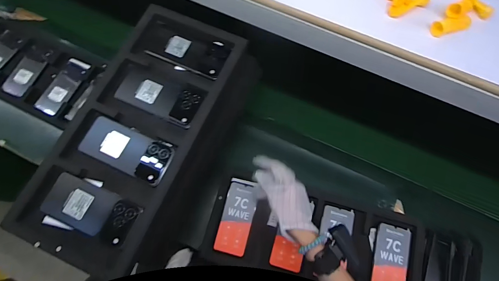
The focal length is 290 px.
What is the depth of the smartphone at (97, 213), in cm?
48.8
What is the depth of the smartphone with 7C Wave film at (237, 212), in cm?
69.7
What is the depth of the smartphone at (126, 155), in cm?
51.6
